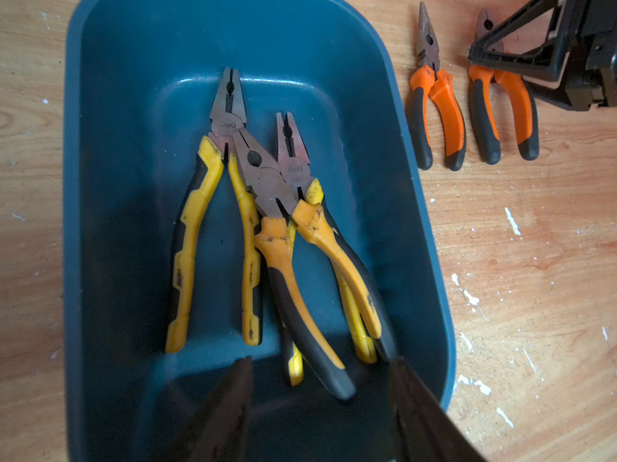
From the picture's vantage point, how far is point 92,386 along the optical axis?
0.100 m

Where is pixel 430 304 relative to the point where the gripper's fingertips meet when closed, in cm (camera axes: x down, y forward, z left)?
(-1.0, 4.7, -6.5)

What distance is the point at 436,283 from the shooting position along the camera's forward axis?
5.48 inches

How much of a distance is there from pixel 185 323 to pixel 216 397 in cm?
9.1

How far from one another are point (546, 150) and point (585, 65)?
0.378ft

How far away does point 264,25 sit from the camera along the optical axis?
162 mm

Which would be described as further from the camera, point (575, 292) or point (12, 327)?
point (575, 292)

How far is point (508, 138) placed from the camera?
0.263m

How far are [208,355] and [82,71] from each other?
0.148m

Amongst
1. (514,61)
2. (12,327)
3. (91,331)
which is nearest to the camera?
(91,331)

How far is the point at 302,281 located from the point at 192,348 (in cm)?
7.7

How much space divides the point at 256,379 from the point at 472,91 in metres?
0.307

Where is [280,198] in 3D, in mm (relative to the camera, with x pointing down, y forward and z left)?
(-19, 158, 17)

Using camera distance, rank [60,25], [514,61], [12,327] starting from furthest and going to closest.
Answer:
[514,61], [60,25], [12,327]

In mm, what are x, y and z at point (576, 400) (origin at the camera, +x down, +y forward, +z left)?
(140, 224, -237)

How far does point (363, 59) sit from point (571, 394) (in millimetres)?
315

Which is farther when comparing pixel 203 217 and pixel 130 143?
pixel 203 217

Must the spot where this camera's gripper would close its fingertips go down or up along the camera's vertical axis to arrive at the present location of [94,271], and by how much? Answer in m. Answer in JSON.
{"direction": "up", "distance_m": 0.033}

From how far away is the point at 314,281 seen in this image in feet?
0.604

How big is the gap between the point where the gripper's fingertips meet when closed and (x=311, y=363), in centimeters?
4.8

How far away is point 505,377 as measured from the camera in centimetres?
21.1

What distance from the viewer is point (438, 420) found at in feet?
0.218

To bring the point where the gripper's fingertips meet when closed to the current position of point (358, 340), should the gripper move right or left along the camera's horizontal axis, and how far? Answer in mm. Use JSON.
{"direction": "right", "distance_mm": 31}

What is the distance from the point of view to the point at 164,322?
0.152 m

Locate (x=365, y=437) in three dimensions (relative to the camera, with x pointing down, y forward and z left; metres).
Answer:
(0.103, 0.140, -0.031)

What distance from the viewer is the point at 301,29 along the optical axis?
6.56 inches
